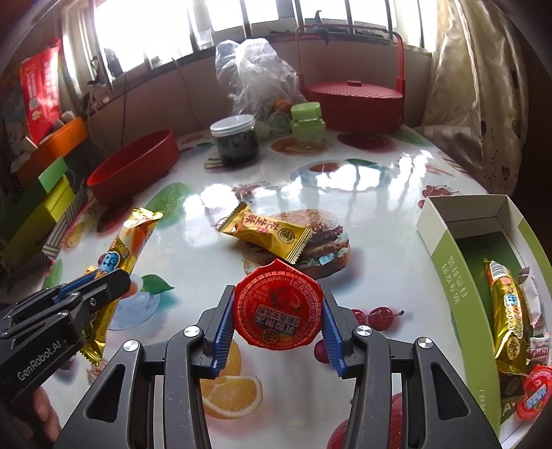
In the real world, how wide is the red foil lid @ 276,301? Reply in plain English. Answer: The red foil lid @ 276,301 is roughly 4.4 cm across.
